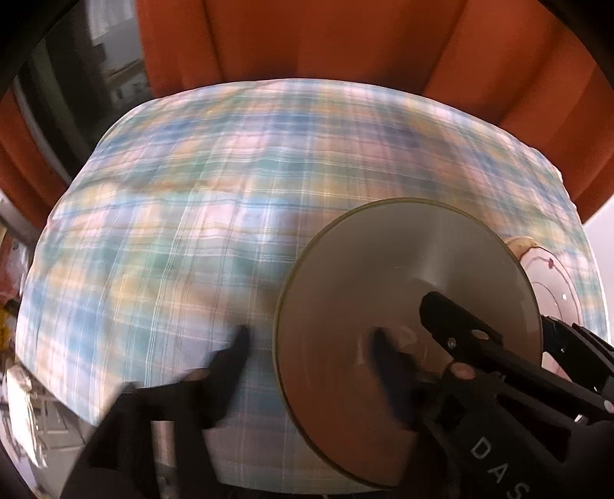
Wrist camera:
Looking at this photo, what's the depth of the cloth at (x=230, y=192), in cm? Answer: 22.5 cm.
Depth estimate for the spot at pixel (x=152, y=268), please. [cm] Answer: 18.6 cm.
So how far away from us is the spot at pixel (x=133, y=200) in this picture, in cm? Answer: 21.8 cm.
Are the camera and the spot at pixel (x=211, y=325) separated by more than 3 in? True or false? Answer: True.
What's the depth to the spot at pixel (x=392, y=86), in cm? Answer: 35.5 cm.
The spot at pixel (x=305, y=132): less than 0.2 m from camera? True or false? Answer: False.
